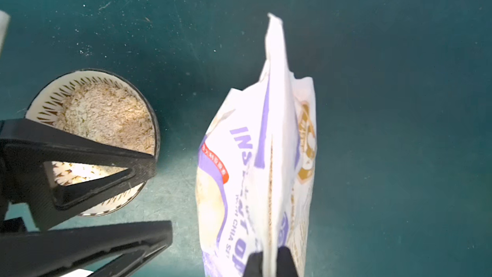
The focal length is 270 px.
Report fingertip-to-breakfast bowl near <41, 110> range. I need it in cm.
23.7cm
